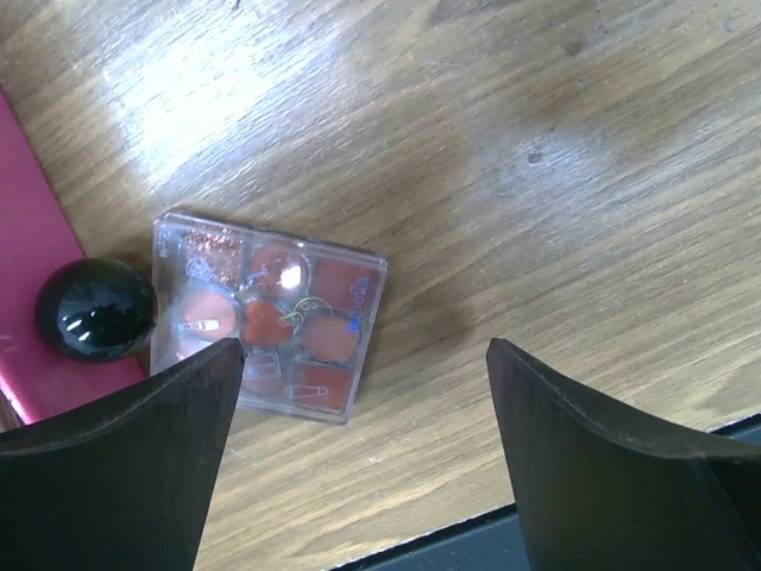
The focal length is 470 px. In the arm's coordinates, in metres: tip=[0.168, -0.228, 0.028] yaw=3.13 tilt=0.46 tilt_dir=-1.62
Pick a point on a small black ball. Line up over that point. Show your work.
Small black ball: pixel (96, 306)
Spot straight below the gripper: (364, 337)
Offset right in the image ~ -0.070 m
Offset up in the image ~ 0.024 m
Image right, in the arm's axes = (cos(yaw), sin(yaw)) = (cos(3.13), sin(3.13)) = (-1.000, 0.012)
Image up, in the arm's axes = (-sin(yaw), cos(yaw)) = (-0.012, -1.000)
Move = offset right * image right + offset up * image up = -0.070 * (-1.000, 0.012) + 0.024 * (-0.012, -1.000) = (0.070, -0.025) m
New position = tip + move = (0.168, -0.228) + (0.070, -0.025) = (0.238, -0.253) m
Length of the move = sqrt(0.070**2 + (-0.025)**2) = 0.074 m
Lined up to begin with (within 0.02 m)? 0.074 >= 0.02, so no
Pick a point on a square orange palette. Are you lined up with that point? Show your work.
Square orange palette: pixel (297, 297)
Spot straight below the gripper: (364, 337)
Offset right in the image ~ -0.021 m
Offset up in the image ~ 0.014 m
Image right, in the arm's axes = (cos(yaw), sin(yaw)) = (cos(3.13), sin(3.13)) = (-1.000, 0.012)
Image up, in the arm's axes = (-sin(yaw), cos(yaw)) = (-0.012, -1.000)
Move = offset right * image right + offset up * image up = -0.021 * (-1.000, 0.012) + 0.014 * (-0.012, -1.000) = (0.021, -0.014) m
New position = tip + move = (0.168, -0.228) + (0.021, -0.014) = (0.189, -0.242) m
Length of the move = sqrt(0.021**2 + (-0.014)**2) = 0.025 m
Lined up (within 0.02 m)? 0.025 >= 0.02, so no
